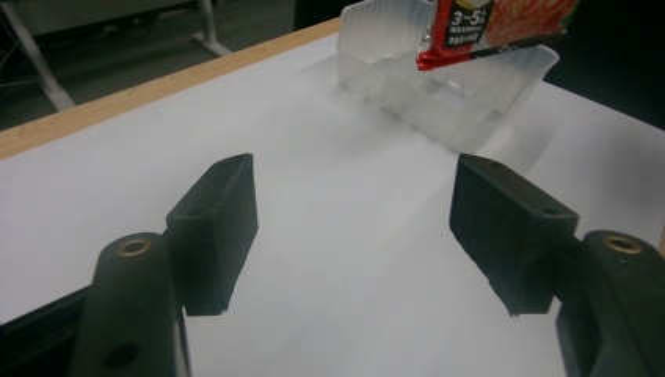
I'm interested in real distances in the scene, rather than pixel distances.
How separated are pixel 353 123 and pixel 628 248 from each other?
1.185ft

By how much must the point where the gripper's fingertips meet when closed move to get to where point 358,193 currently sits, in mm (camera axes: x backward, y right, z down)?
(-229, 21, 10)

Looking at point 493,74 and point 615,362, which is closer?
point 615,362

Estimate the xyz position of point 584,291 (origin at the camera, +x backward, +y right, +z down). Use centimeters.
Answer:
(-6.5, 4.9, 2.0)

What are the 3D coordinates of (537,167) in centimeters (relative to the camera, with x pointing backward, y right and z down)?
(-39.7, 24.0, -2.5)

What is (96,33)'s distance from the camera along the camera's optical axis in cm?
178.6

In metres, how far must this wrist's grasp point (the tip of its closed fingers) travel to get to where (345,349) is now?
0.173

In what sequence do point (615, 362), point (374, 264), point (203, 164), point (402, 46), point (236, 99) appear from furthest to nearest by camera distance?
point (402, 46), point (236, 99), point (203, 164), point (374, 264), point (615, 362)

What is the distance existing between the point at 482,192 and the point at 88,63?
2.091 m

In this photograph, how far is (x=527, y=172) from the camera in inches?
15.30

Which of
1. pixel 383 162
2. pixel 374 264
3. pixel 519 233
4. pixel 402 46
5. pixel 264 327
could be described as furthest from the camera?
pixel 402 46

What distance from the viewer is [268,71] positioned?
0.479 m

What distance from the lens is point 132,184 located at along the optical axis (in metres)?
0.314

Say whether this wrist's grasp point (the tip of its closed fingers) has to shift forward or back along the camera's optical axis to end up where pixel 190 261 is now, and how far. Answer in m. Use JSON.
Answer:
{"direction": "back", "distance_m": 0.032}

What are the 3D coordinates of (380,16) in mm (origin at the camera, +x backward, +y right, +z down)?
(-475, 67, -241)

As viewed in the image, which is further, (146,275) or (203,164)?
(203,164)

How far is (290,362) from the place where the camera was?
22.6cm

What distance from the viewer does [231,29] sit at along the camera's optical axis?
2.058 metres

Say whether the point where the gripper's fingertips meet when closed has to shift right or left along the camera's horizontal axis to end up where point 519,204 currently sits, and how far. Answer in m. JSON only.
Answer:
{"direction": "right", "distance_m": 0.038}

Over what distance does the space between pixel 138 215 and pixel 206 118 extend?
146mm

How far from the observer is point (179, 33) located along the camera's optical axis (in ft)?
6.442

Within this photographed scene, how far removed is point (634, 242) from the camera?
0.222 ft

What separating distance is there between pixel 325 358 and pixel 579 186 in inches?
13.50

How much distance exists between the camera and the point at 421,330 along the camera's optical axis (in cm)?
25.0

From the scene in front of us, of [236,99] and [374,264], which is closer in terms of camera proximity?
[374,264]

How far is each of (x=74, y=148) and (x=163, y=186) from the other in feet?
0.358

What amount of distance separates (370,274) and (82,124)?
355 mm
